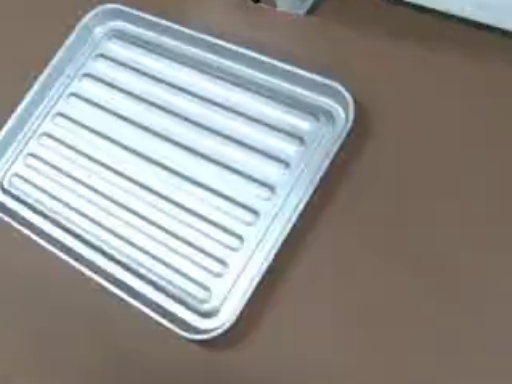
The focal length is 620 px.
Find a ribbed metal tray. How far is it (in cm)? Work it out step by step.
Position in the image: (162, 156)
Endpoints: (87, 272), (232, 46)
Size in pixels = sqrt((232 - 87)**2 + (272 - 46)**2) = 269 px
Real size ~ 20.0 cm
Distance from the camera = focal length * real size / size in pixels = 620 * 20.0 / 269 = 46.1 cm
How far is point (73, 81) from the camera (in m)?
0.520
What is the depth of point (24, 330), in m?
0.444
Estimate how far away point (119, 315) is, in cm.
42.6
